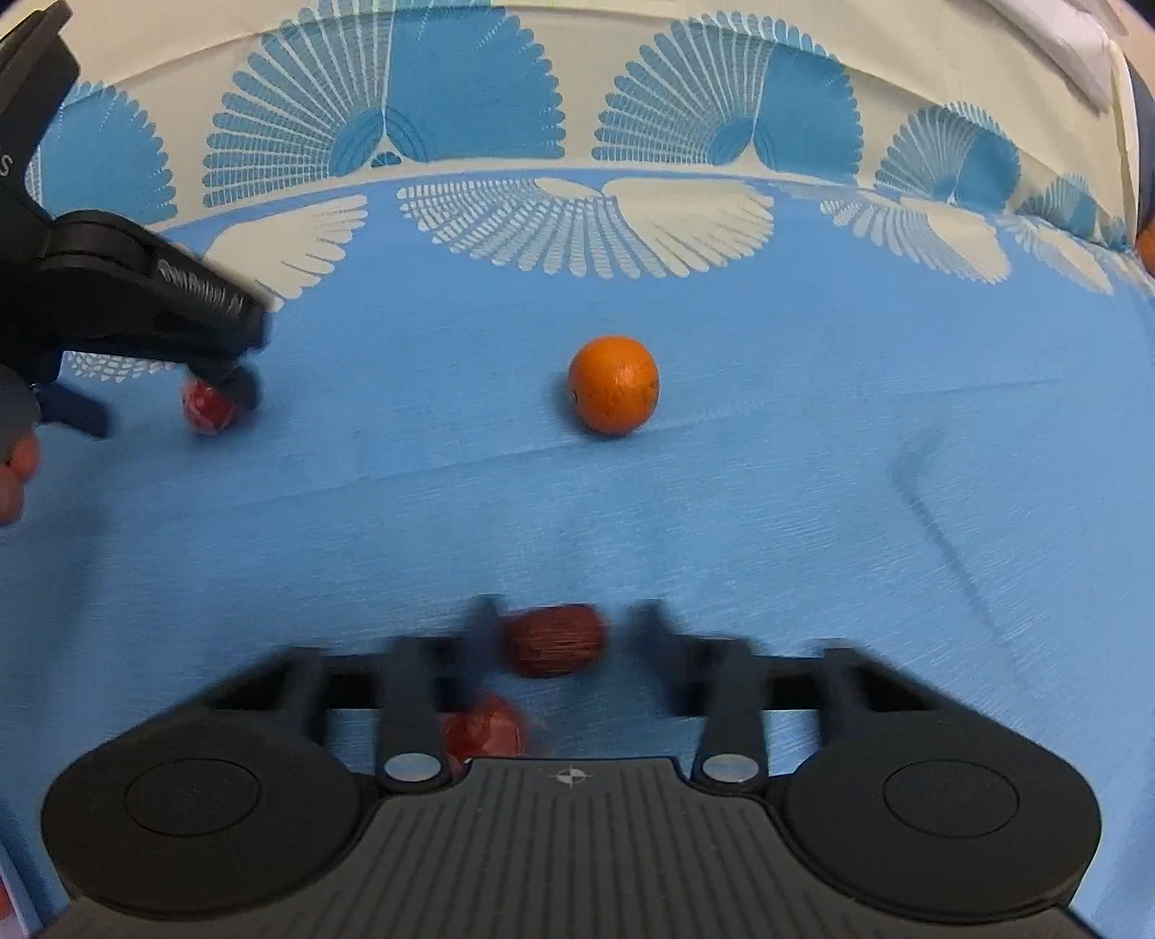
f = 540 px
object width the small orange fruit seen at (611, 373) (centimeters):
3
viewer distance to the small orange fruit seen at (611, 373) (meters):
0.19
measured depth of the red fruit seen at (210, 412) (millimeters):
195
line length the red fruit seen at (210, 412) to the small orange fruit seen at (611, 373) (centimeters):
17
